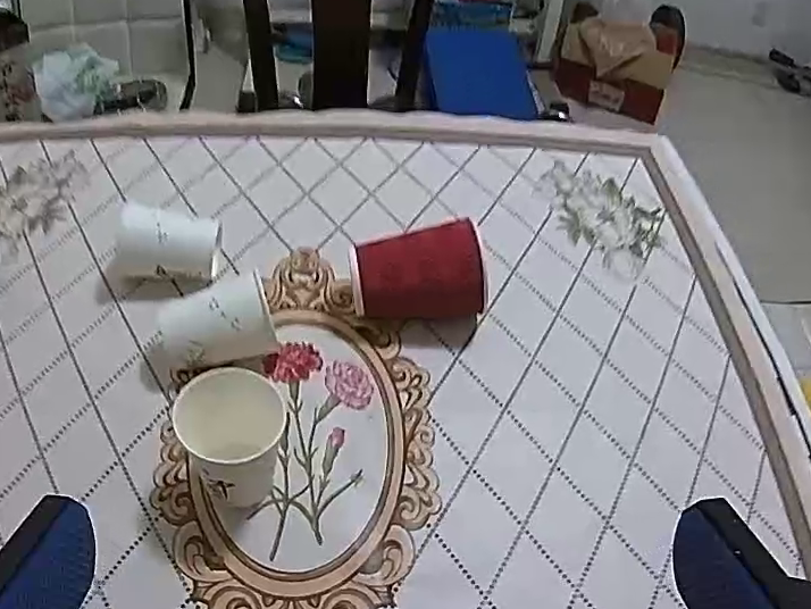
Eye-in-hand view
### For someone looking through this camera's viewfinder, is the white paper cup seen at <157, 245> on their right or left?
Left

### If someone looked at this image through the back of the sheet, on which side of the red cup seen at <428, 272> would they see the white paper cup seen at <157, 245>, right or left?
Right

